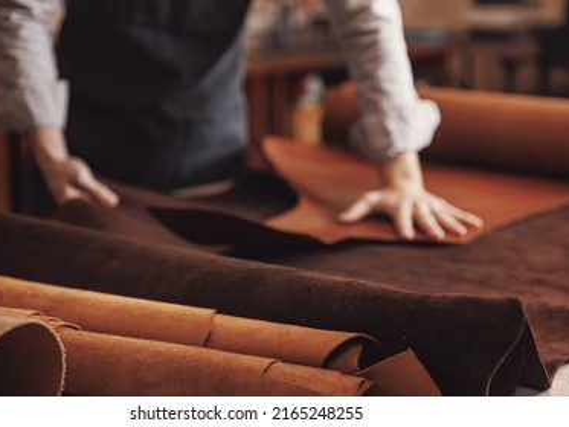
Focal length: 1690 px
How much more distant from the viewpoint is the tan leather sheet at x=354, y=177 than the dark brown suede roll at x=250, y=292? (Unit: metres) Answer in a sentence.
Measured from the camera, the tan leather sheet at x=354, y=177 sits behind the dark brown suede roll at x=250, y=292 by 0.82 m.

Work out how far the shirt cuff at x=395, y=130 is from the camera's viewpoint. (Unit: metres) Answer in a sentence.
The depth of the shirt cuff at x=395, y=130 is 2.48 m.

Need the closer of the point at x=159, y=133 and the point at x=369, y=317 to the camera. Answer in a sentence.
Between the point at x=159, y=133 and the point at x=369, y=317, the one that comes first in depth is the point at x=369, y=317.

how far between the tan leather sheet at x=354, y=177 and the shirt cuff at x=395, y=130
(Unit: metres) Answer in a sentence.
The shirt cuff at x=395, y=130 lies at a distance from the tan leather sheet at x=354, y=177 of about 0.26 m.

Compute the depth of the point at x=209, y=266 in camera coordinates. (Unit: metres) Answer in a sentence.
Relative to the camera, the point at x=209, y=266 sits at a depth of 1.99 m.

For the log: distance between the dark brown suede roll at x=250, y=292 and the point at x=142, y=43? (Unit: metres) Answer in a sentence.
In the real scene, the dark brown suede roll at x=250, y=292 and the point at x=142, y=43 are separated by 0.91 m, point to point.

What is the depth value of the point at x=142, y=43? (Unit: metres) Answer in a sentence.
The point at x=142, y=43 has a depth from the camera of 2.72 m.

